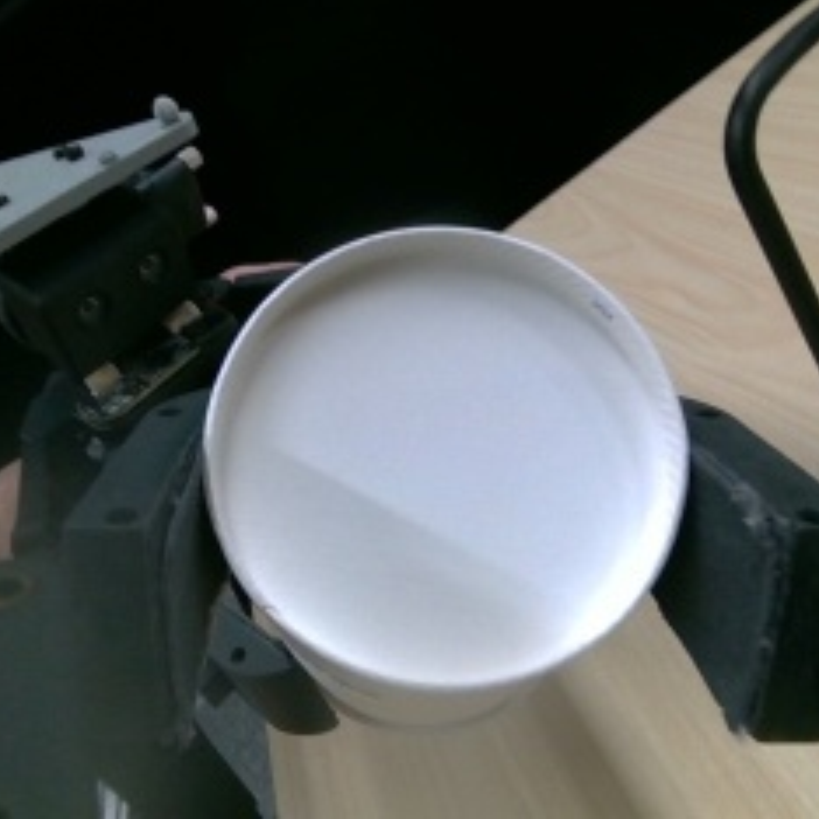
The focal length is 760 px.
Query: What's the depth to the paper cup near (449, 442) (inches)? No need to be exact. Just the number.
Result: 3
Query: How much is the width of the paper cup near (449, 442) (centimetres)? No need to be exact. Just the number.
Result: 5
